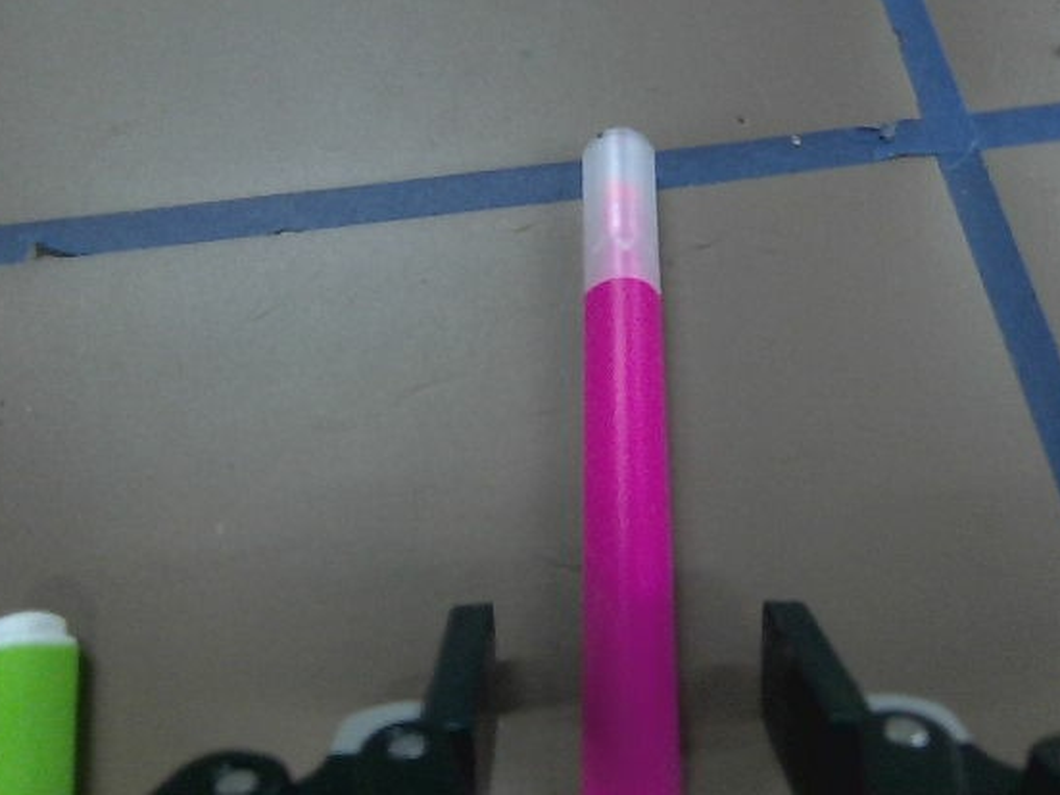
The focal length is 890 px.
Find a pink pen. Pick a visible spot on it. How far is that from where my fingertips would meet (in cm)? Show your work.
Where the fingertips would meet: at (626, 655), depth ≈ 16.0 cm
Pink pen: at (630, 742), depth ≈ 14.2 cm
Ahead = object depth - fingertip depth = 14.2 - 16.0 = -1.8 cm
Right of the fingertips ≈ -0.1 cm
Down from the fingertips ≈ 0.7 cm
Total distance = √(ahead² + right² + down²) = √((-1.8)² + (-0.1)² + 0.7²) = 1.9 cm
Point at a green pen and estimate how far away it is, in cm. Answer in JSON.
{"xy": [25, 684], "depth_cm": 14.7}
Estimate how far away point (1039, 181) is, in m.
0.195
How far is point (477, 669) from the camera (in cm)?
13.4
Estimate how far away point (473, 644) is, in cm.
14.1
